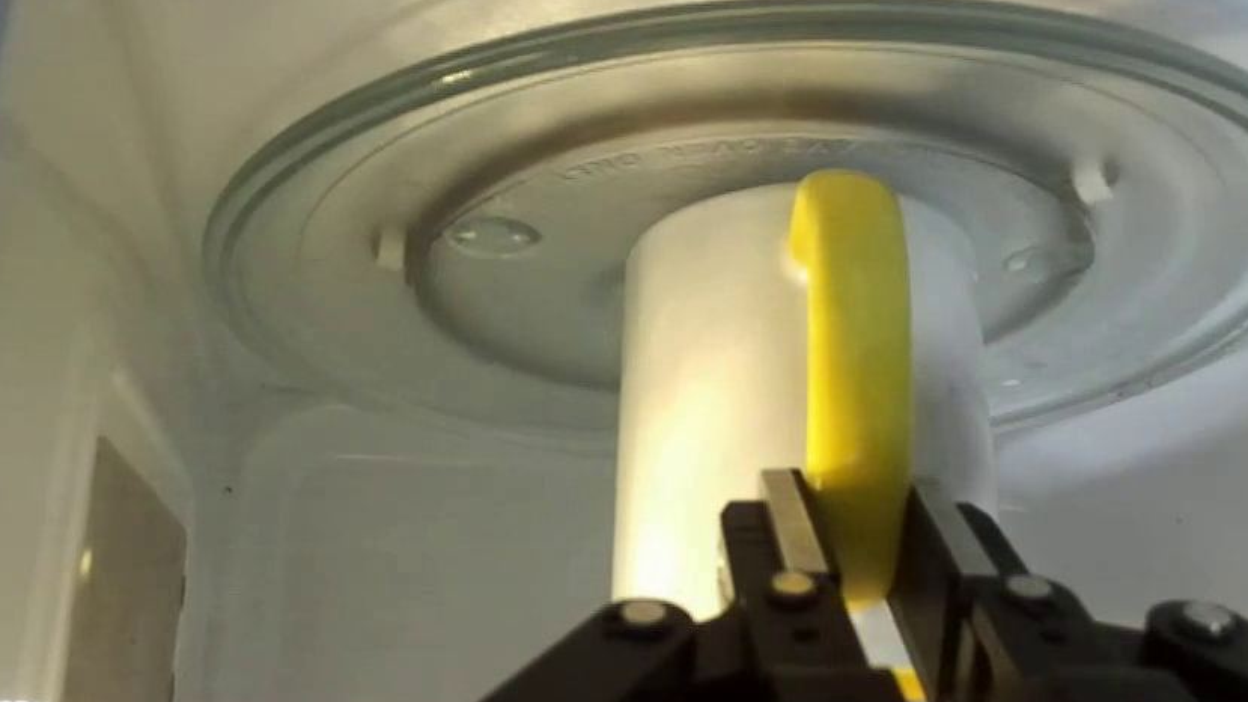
Q: how long the yellow handle at <854, 354> is? No need to be exact.
A: 72 mm.
Q: If I'm looking through this camera, how far away is the mug at <708, 402>? No need to be exact.
A: 189 mm.
Q: Determine the physical width of the yellow handle at <854, 354>. No need to be exact.
A: 16 mm.
Q: Estimate depth: the yellow handle at <854, 354>. No need to be exact.
A: 160 mm.
